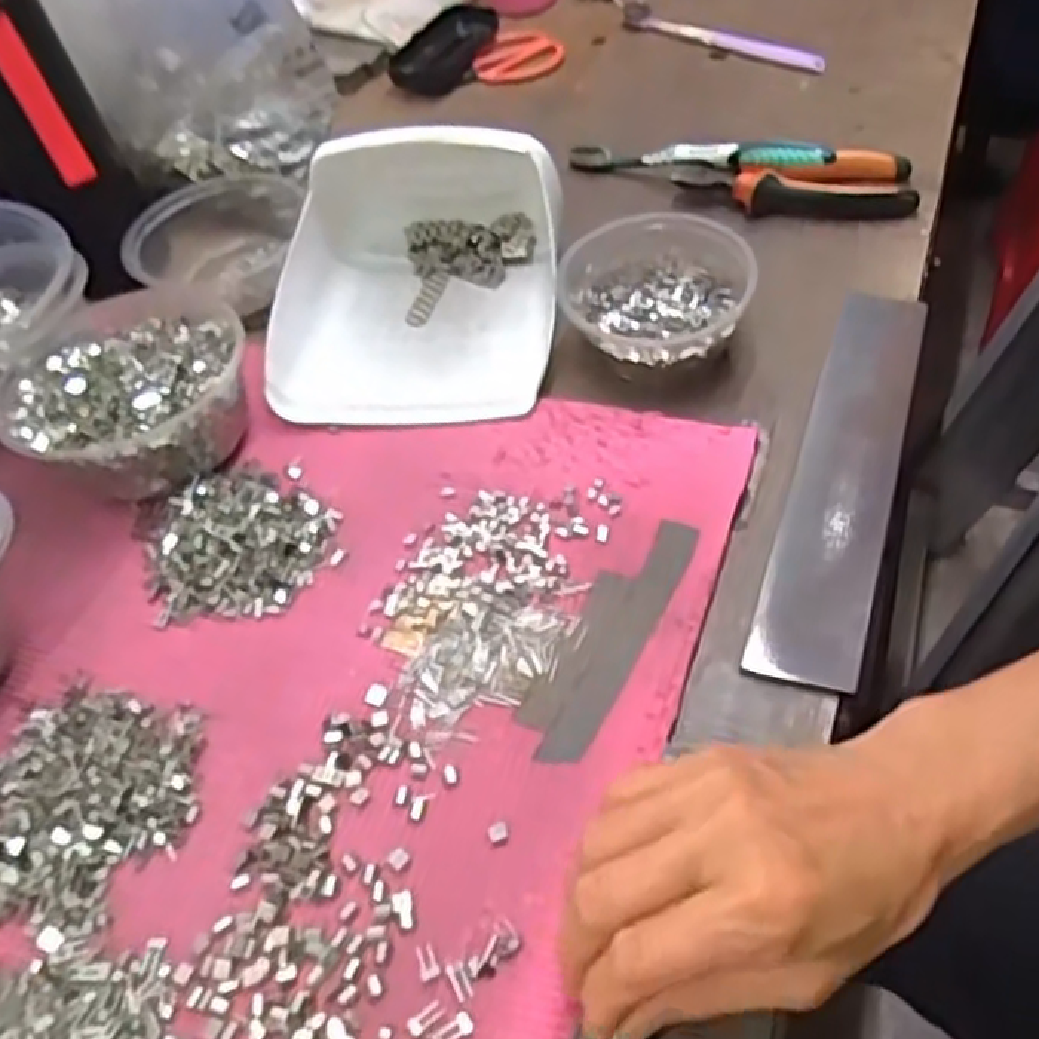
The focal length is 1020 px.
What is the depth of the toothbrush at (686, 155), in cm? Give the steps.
Opposite edges: (568, 160), (836, 152)
Physical size across the view ≈ 17.7 cm
Size in pixels = √((836 - 568)² + (160 - 152)²) = 268 px
Depth = focal length · physical size / size in pixels = 1020 · 17.7 / 268 = 67.4 cm
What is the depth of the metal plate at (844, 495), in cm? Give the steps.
Opposite edges: (874, 296), (796, 685)
Physical size across the view ≈ 19.9 cm
Size in pixels = √((874 - 796)² + (685 - 296)²) = 397 px
Depth = focal length · physical size / size in pixels = 1020 · 19.9 / 397 = 51.1 cm
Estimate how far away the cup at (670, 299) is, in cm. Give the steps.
Opposite edges: (557, 286), (756, 286)
Physical size across the view ≈ 11.0 cm
Size in pixels = 756 - 557 = 199 px
Depth = focal length · physical size / size in pixels = 1020 · 11.0 / 199 = 56.4 cm
